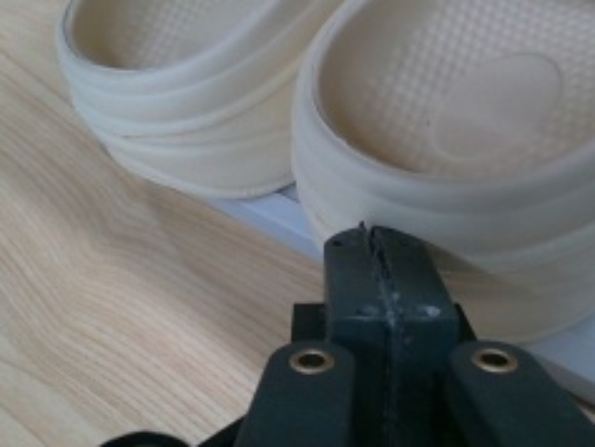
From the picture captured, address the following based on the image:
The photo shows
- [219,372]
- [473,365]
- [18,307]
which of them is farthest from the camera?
[18,307]

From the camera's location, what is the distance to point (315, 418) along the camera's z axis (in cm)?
6.1

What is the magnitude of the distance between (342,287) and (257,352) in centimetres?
7.8

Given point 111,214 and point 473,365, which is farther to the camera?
point 111,214

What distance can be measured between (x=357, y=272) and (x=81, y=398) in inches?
4.43

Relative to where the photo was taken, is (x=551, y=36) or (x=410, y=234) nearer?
(x=410, y=234)

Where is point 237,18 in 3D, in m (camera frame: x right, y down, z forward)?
(-0.018, -0.064, 0.174)

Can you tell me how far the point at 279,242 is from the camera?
0.173 metres

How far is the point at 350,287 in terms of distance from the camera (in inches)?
3.26

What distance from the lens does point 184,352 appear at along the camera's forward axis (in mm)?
160

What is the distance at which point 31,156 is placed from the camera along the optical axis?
0.227 meters

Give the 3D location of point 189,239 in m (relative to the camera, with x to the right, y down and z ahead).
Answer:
(-0.035, 0.006, 0.183)

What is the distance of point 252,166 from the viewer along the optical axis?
156mm

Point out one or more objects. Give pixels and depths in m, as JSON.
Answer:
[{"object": "beige clogs", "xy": [498, 106], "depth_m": 0.130}]

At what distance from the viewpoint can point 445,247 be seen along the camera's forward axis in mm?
87

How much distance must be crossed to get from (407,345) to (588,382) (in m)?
0.070

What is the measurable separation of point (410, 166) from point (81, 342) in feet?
0.378

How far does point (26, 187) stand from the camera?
0.218 meters
